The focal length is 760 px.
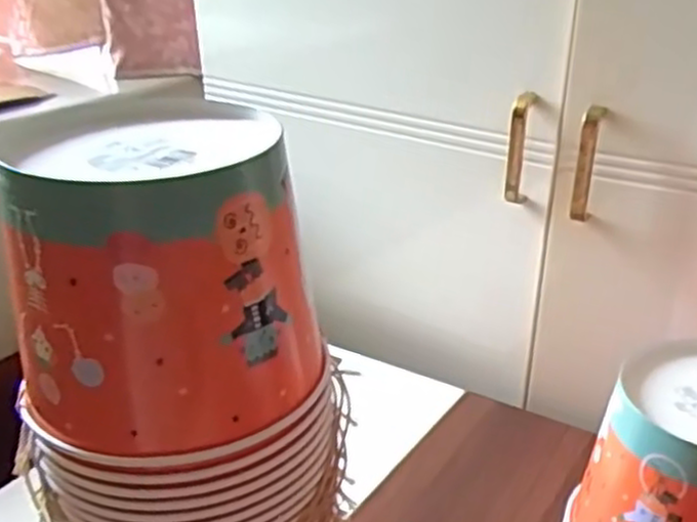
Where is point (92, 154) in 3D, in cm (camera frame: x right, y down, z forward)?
(-12.5, -5.1, 39.0)

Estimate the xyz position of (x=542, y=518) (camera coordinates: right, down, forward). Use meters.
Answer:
(0.169, 0.225, 0.633)

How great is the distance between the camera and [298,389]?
40.5 centimetres

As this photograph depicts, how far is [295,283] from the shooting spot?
1.291 ft

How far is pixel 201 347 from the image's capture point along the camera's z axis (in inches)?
14.17

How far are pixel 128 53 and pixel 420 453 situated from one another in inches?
31.90

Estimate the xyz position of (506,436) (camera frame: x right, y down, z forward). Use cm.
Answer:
(15.9, 17.7, 74.0)

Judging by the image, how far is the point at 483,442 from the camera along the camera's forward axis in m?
0.736

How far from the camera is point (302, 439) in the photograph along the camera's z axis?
0.416 metres

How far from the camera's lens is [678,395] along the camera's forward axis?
49.1 centimetres

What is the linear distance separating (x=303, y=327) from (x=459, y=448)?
381mm

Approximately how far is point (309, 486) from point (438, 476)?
30.3cm

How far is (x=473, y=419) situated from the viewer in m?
0.770

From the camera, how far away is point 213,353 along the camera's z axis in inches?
14.25

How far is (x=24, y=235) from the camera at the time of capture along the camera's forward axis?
0.352m
